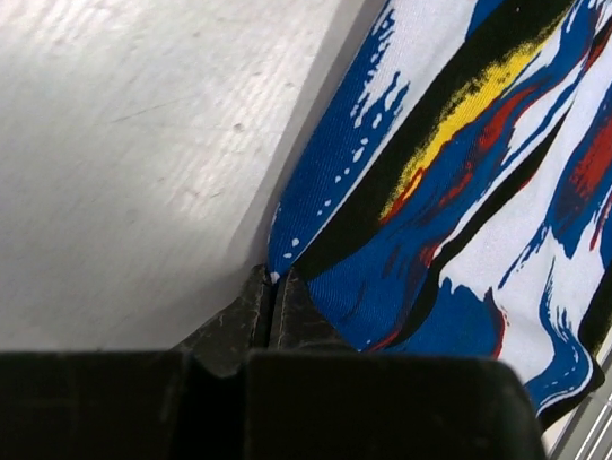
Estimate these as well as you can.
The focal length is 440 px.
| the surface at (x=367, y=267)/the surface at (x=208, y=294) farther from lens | the surface at (x=367, y=267) |
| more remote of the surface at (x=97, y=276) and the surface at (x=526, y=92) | the surface at (x=526, y=92) |
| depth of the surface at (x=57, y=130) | 10.7 cm |
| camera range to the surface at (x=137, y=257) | 12.5 cm |
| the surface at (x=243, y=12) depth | 12.2 cm |
